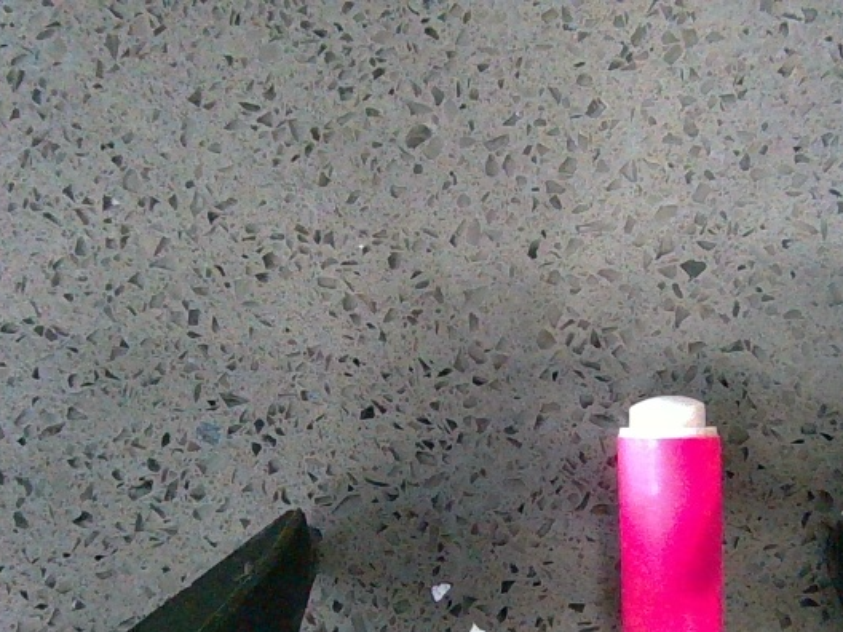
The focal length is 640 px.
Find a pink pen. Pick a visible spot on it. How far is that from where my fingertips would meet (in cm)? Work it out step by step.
Where the fingertips would meet: at (558, 533), depth: about 10.0 cm
Pink pen: at (669, 454), depth: about 9.2 cm
Forward = object depth - fingertip depth = 9.2 - 10.0 = -0.8 cm
Right of the fingertips: about 1.5 cm
Down from the fingertips: about -1.3 cm
Total distance = sqrt(forward^2 + right^2 + down^2) = sqrt((-0.8)^2 + 1.5^2 + (-1.3)^2) = 2.1 cm
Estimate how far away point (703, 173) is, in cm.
10.6
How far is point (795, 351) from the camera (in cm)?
10.4
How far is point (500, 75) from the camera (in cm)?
10.8
